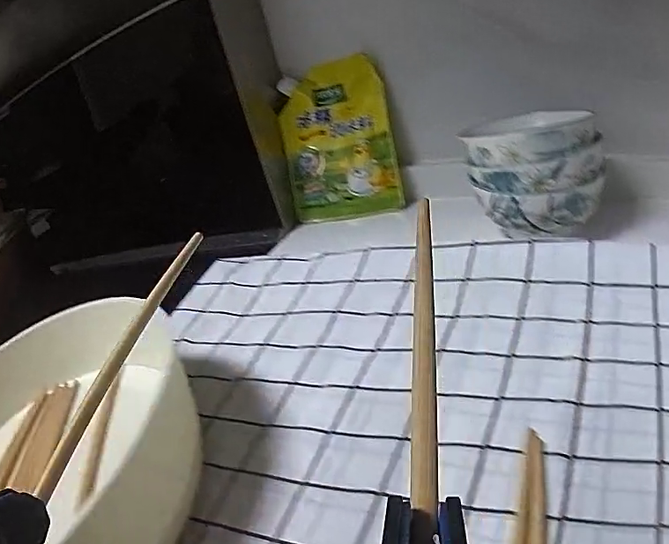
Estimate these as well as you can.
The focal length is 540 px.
Query: What is the distance between the camera and the bowl at (153, 497)? In inches, please. Just the number.
Result: 9.4
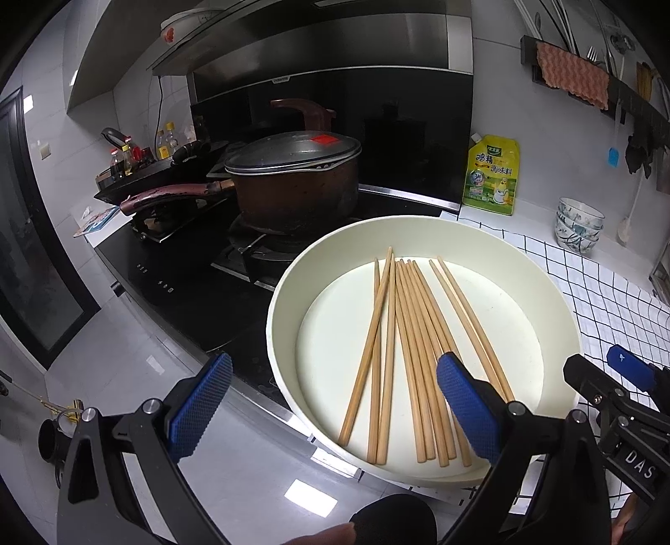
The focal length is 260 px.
Query: What is the distance between the camera and the point at (246, 107)? In inches, please. Just the number.
Result: 22.5
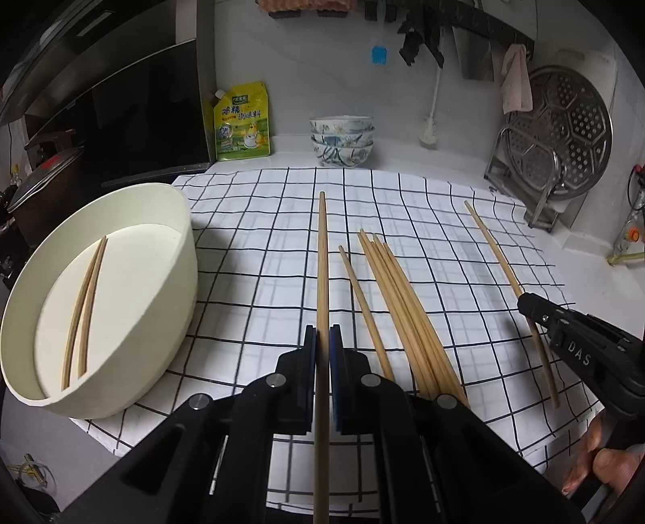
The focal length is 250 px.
Query: What is the distance between the camera and the yellow-green seasoning pouch at (241, 122)? In inches, please. Just the number.
Result: 17.5
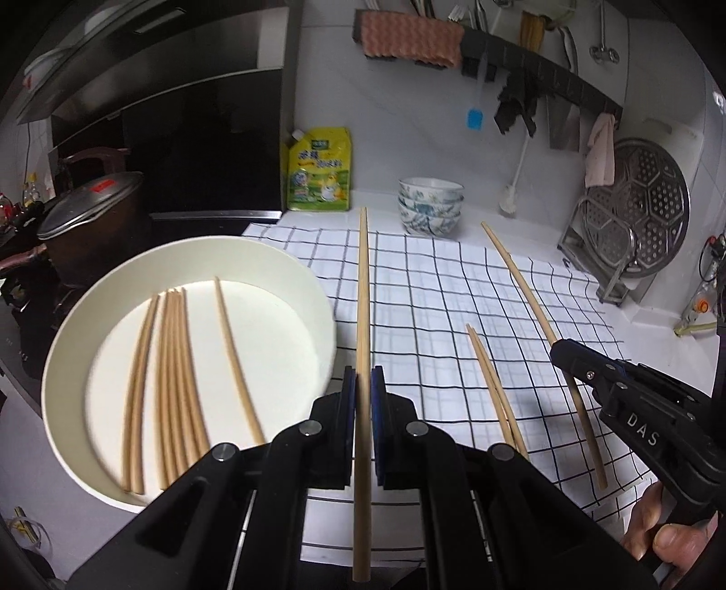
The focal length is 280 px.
Query: What is the distance between the camera and the wooden chopstick at (363, 295)? In inches, please. Just the number.
Result: 6.1
